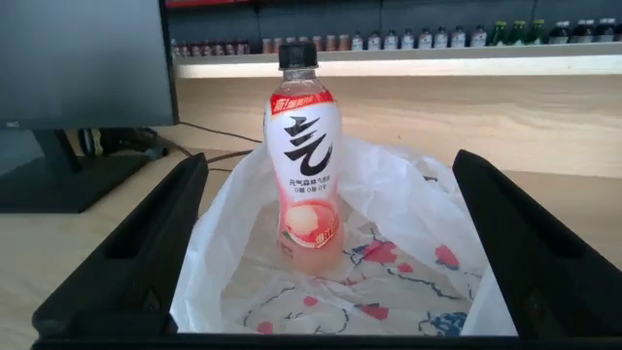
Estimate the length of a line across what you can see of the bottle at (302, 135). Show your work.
True span ≈ 20.6 cm
Edge pixels: (301, 43), (305, 272)
Apparent span = √((305 − 301)² + (272 − 43)²) = 229 px
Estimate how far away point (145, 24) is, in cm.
41.4
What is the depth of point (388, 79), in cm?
47.2
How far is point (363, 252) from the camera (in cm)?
33.9
